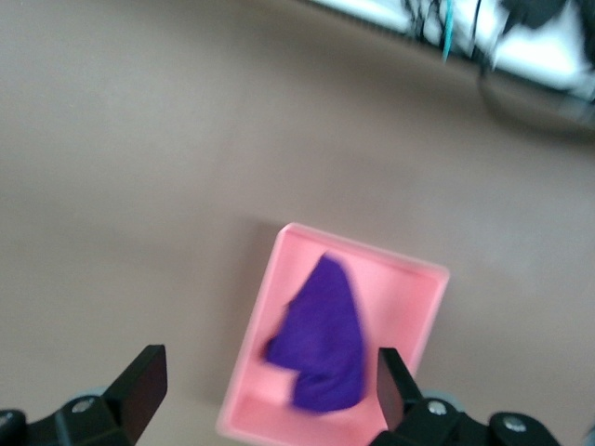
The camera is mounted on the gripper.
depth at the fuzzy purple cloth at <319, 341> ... 56.8 centimetres
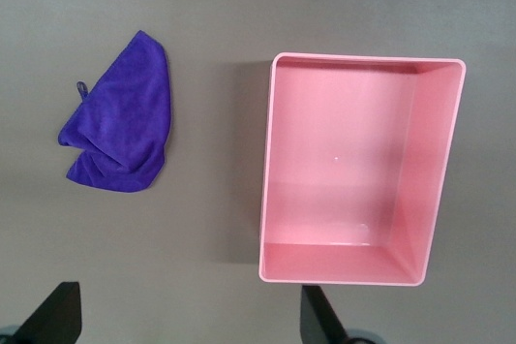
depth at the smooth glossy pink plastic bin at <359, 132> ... 57.9 centimetres
